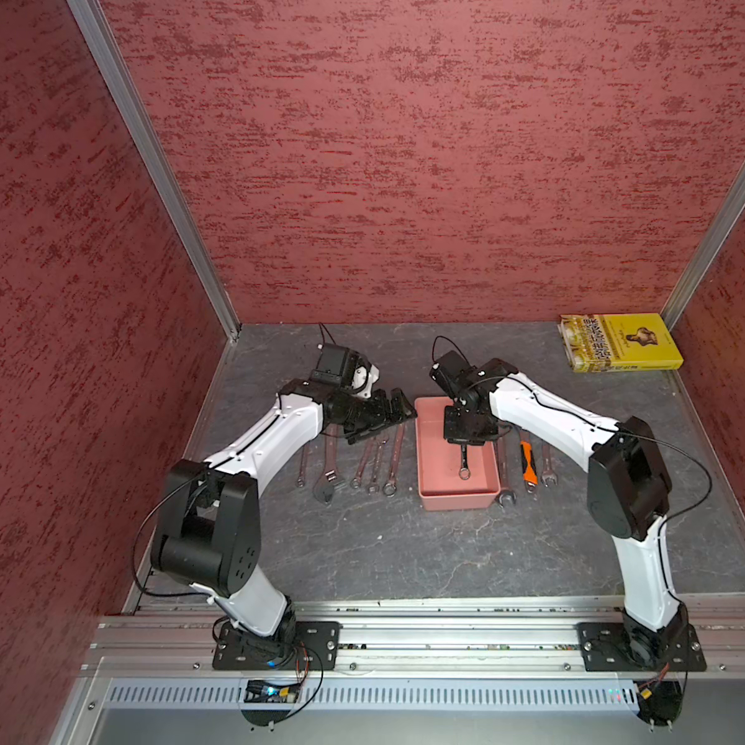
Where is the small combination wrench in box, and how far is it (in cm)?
(301, 482), 94.3 cm
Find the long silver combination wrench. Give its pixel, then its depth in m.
(506, 493), 0.928 m
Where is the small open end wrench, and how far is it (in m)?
(373, 487), 0.935 m
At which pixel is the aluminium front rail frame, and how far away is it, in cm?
(401, 670), 73.9 cm
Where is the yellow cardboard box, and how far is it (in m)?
(639, 341), 1.167 m
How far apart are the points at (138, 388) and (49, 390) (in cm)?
20.3
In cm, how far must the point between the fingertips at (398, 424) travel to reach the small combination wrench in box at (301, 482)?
24.8
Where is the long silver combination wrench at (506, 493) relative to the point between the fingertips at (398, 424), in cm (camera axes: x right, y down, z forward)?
22.1, 14.5, 3.6
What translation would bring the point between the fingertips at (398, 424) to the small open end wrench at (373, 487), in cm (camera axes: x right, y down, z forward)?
-5.5, 13.5, 4.3
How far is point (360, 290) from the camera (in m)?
1.181
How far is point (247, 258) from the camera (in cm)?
110.3
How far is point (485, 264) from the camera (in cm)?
111.1
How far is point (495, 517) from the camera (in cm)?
90.2
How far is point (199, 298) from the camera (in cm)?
111.6
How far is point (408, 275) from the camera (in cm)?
113.8
